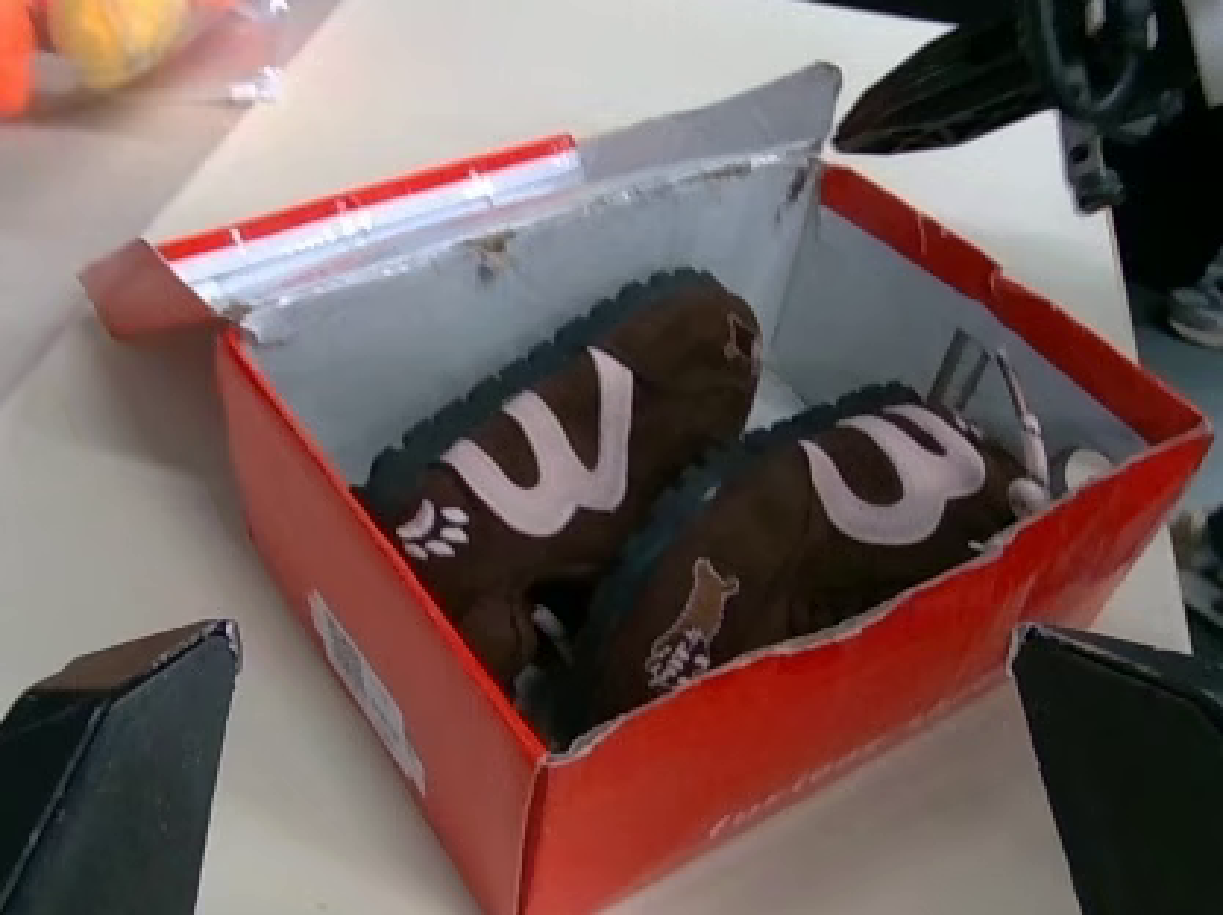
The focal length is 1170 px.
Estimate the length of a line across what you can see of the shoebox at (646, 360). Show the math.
Physical size ≈ 18.9 cm
Endpoints: (511, 150), (893, 744)
Apparent size = √((893 - 511)² + (744 - 150)²) = 706 px
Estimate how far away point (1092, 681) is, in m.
0.09
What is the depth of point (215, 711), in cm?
9.9
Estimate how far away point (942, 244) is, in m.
0.30
